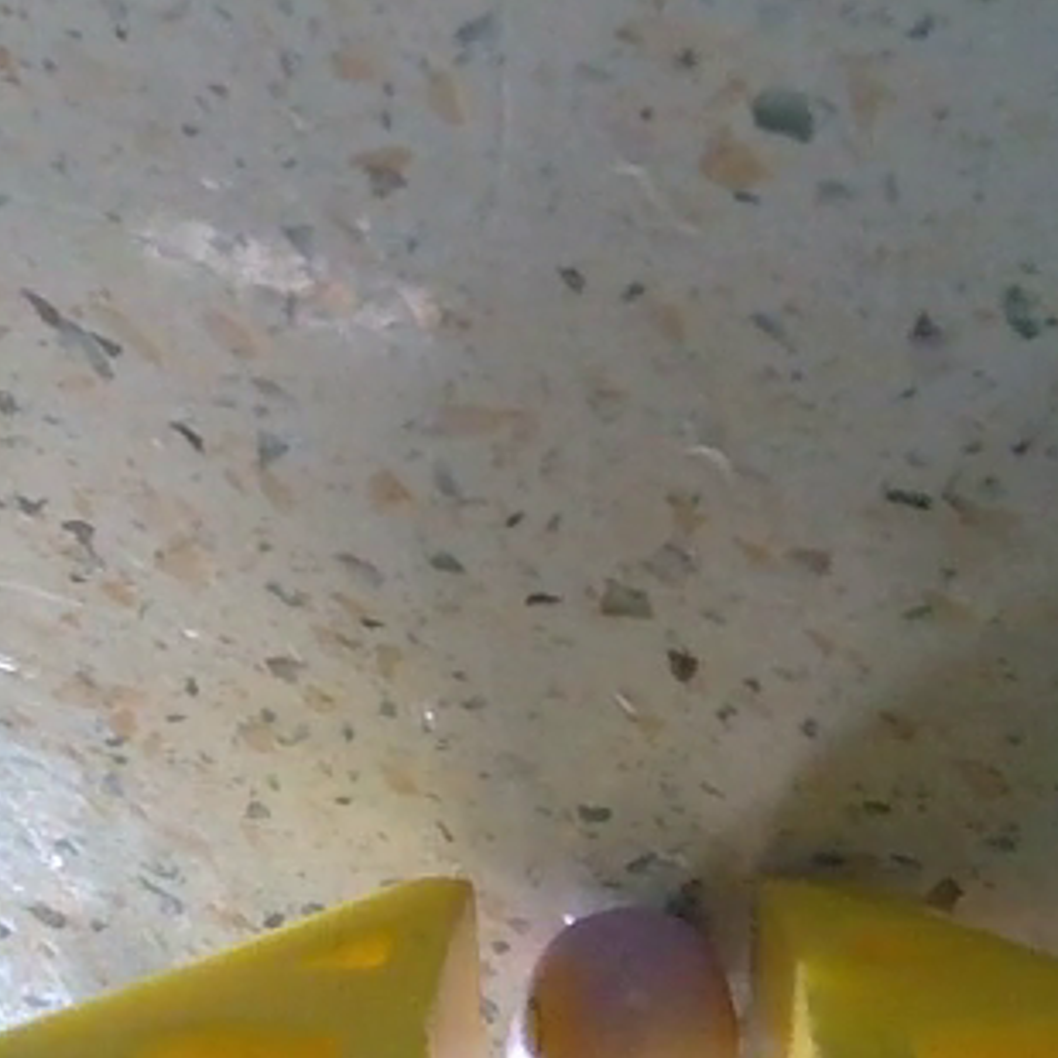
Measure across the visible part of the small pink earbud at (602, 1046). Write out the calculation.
True size ≈ 1.6 cm
Opposite edges: (508, 1046), (737, 1046)
Size in pixels = 737 - 508 = 229 px
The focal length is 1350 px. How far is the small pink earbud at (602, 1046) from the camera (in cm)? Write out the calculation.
Distance from the camera = focal length · true size / size in pixels = 1350 · 1.6 / 229 = 9.4 cm
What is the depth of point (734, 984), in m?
0.098
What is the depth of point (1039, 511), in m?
0.070
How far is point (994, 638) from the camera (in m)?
0.075
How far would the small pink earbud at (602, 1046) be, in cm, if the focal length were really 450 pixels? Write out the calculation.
Distance from the camera = focal length · true size / size in pixels = 450 · 1.6 / 229 = 3.1 cm
